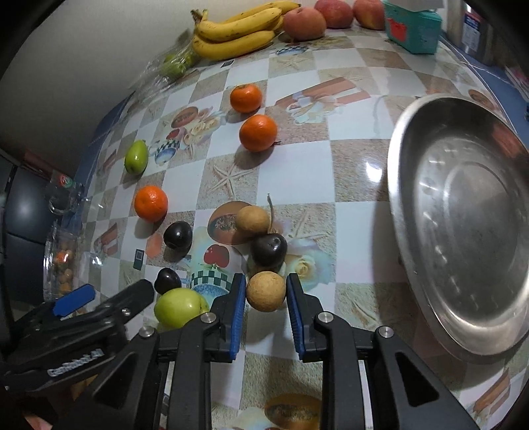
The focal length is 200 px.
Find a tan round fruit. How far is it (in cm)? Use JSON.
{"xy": [267, 288], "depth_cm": 11.2}
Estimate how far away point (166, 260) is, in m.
0.195
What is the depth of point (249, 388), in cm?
13.0
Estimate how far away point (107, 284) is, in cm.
23.2
